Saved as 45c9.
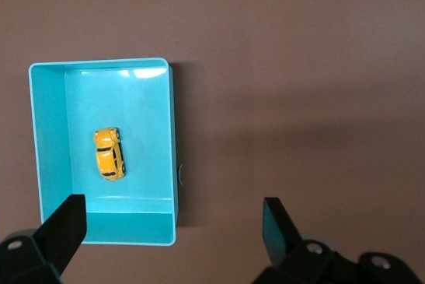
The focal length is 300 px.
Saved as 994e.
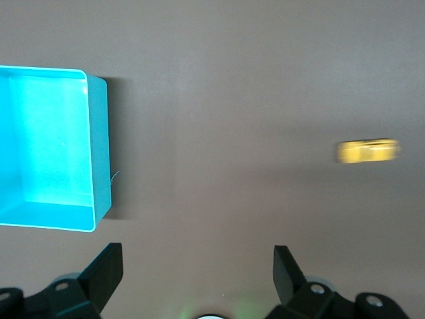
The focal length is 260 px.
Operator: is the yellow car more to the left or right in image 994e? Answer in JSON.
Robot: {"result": "right"}
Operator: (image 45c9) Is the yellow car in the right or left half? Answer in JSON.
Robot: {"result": "left"}
